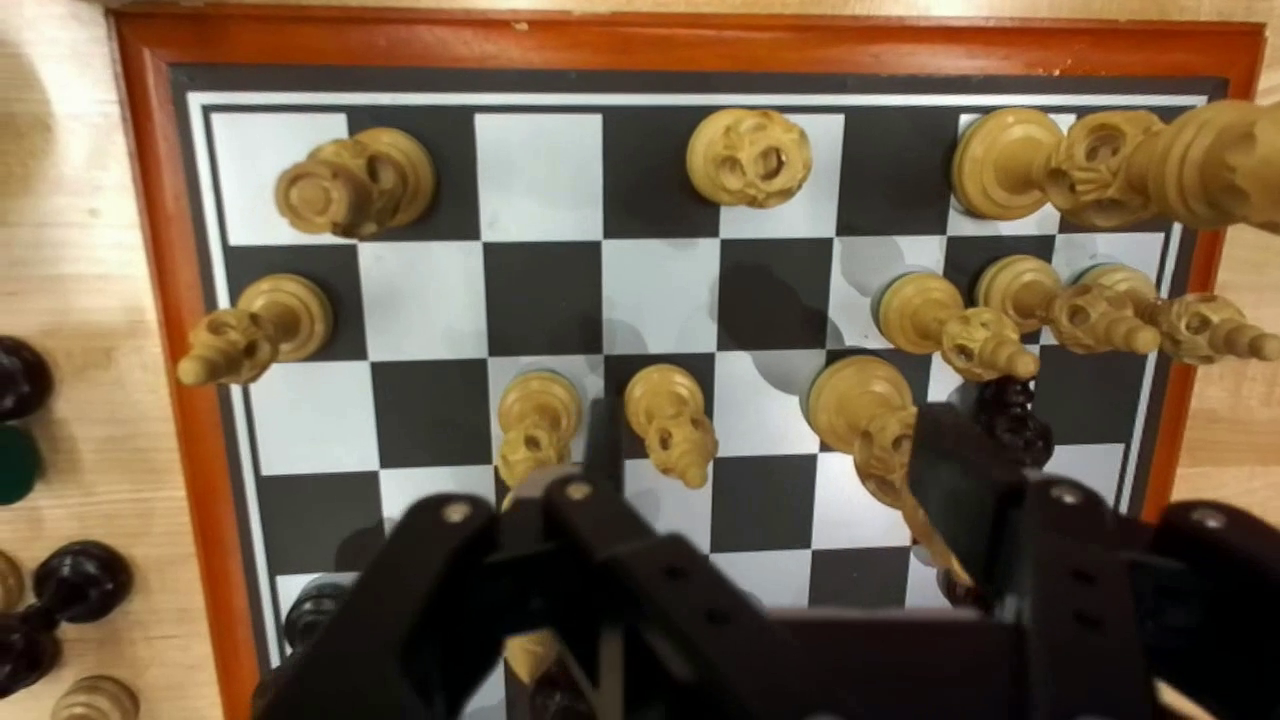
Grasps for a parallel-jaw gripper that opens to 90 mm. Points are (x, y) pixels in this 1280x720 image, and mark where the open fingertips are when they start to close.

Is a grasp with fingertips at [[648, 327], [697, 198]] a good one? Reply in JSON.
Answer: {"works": false, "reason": "misses"}

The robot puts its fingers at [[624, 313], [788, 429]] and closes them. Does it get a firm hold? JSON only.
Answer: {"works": false, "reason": "slips"}

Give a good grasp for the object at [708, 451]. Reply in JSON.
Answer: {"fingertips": [[609, 440], [736, 396]]}

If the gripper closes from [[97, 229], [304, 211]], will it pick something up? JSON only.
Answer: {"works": false, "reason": "finger_hits_object"}

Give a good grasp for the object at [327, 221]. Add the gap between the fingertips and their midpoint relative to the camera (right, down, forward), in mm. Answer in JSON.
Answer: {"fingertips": [[338, 91], [381, 276]], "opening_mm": 47, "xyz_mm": [-72, -45, 188]}

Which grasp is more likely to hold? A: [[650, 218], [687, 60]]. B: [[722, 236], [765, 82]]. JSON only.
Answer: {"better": "B", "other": "slips"}

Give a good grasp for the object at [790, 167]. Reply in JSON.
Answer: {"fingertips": [[739, 242], [748, 76]]}

